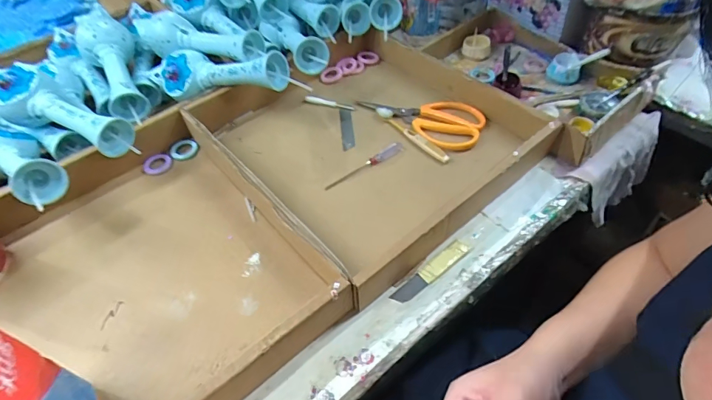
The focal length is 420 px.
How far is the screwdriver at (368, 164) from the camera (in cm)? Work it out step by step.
Edges: (326, 190), (401, 143)
Actual size across the line of sight: about 11.7 cm
Apparent size = sqrt((401 - 326)^2 + (190 - 143)^2) = 89 px
Distance = focal length * actual size / apparent size = 420 * 11.7 / 89 = 55.2 cm
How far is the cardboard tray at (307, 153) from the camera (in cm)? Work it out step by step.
Edges: (354, 301), (560, 121)
Actual size across the line of sight: about 37.4 cm
Apparent size = sqrt((560 - 354)^2 + (301 - 121)^2) = 274 px
Distance = focal length * actual size / apparent size = 420 * 37.4 / 274 = 57.3 cm
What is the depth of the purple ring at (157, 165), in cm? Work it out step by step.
Edges: (142, 169), (172, 159)
Actual size across the line of sight: about 4.4 cm
Apparent size = sqrt((172 - 142)^2 + (169 - 159)^2) = 32 px
Distance = focal length * actual size / apparent size = 420 * 4.4 / 32 = 57.8 cm
